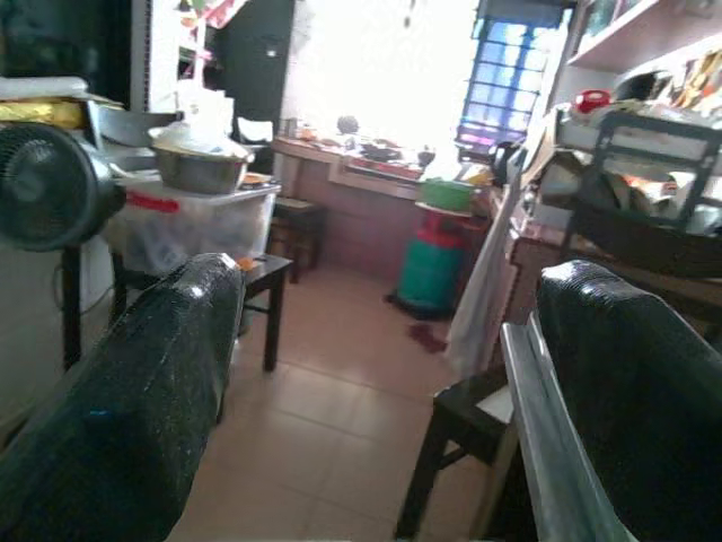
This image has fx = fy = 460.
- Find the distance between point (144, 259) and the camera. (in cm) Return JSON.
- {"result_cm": 119.8}
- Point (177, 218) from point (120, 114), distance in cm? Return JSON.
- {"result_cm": 37.0}
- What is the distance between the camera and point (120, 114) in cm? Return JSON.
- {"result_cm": 124.2}
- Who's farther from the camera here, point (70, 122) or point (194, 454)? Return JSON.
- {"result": "point (70, 122)"}
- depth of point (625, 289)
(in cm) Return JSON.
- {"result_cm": 7.8}
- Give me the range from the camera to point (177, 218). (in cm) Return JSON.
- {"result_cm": 113.3}
